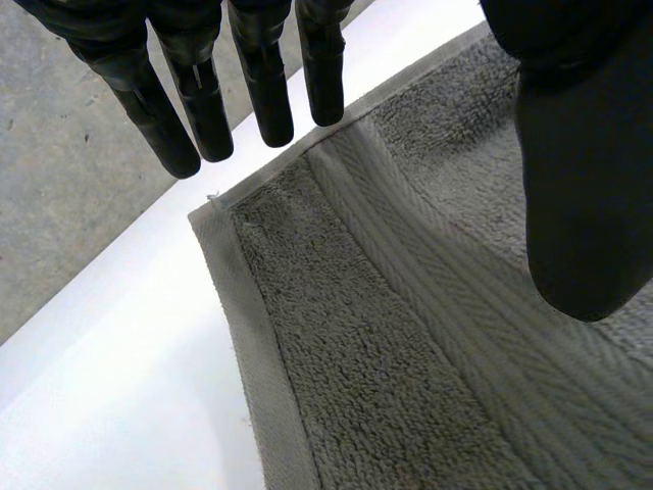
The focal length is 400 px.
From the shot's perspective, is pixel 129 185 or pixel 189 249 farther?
pixel 129 185

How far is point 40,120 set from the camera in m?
0.413

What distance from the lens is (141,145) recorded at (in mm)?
469

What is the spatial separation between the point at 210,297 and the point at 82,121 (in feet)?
0.971

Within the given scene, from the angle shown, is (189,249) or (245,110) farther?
(245,110)

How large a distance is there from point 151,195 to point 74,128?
106 millimetres

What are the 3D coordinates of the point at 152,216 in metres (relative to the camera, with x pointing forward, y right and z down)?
(0.458, -0.201, -0.036)

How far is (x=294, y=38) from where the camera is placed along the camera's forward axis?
0.524m

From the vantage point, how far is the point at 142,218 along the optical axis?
47.5 centimetres

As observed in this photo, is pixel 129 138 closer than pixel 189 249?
No

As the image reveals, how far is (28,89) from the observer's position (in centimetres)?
40.1

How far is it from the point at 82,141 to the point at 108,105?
4.9cm

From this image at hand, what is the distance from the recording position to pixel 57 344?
355mm

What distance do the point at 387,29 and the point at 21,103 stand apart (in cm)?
39.7

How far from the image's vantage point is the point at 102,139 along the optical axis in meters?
0.447

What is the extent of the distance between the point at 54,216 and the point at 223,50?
0.276 metres

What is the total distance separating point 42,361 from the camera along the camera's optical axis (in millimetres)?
346

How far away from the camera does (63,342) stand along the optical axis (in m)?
0.350

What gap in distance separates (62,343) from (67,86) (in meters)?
0.266

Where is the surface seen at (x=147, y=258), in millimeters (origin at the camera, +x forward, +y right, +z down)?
(385, -173, 10)

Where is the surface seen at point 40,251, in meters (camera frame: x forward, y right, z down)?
(0.448, -0.324, 0.004)
